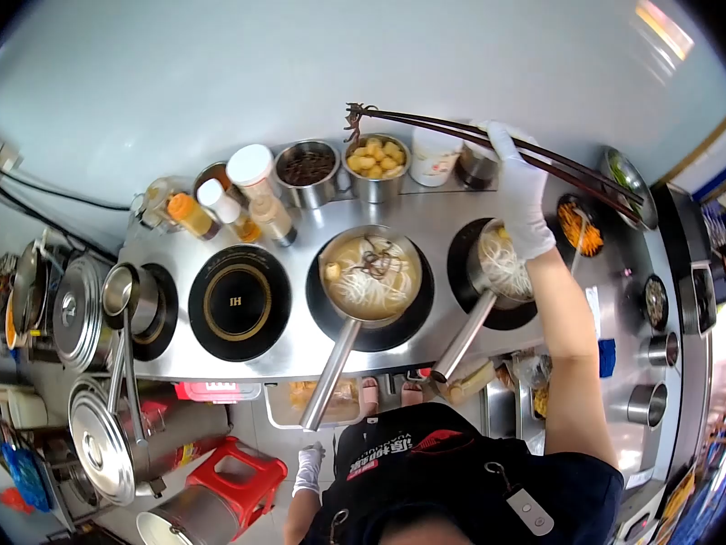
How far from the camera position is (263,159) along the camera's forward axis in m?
0.584

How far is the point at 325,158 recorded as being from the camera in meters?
0.653

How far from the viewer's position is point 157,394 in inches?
34.93

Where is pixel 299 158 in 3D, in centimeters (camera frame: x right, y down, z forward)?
(-15.4, -28.3, 63.5)

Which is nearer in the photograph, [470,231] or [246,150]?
[246,150]

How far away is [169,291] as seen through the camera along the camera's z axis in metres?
0.624

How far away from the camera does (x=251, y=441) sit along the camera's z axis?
1.181 meters

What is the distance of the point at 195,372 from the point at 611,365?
1327 millimetres

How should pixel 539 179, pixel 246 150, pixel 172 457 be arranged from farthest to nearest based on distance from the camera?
pixel 172 457 → pixel 246 150 → pixel 539 179

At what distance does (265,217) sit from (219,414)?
3.563 feet

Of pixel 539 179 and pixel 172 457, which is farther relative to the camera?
pixel 172 457

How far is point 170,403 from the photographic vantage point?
86.1 centimetres

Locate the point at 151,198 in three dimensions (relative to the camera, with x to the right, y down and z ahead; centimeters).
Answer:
(-57.9, -21.3, 58.8)

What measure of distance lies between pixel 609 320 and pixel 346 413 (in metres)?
0.906

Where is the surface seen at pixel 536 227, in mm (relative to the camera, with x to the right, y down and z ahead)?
(192, -52, 264)

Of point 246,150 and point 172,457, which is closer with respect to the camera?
point 246,150

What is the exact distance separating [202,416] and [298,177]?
1.061 meters

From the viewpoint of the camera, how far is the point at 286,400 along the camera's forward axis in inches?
37.43

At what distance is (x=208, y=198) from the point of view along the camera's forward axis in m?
0.460

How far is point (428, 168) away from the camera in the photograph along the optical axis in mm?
626

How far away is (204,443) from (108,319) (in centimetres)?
72.3

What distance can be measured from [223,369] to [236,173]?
630 mm

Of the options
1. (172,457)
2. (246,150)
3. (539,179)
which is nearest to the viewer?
(539,179)
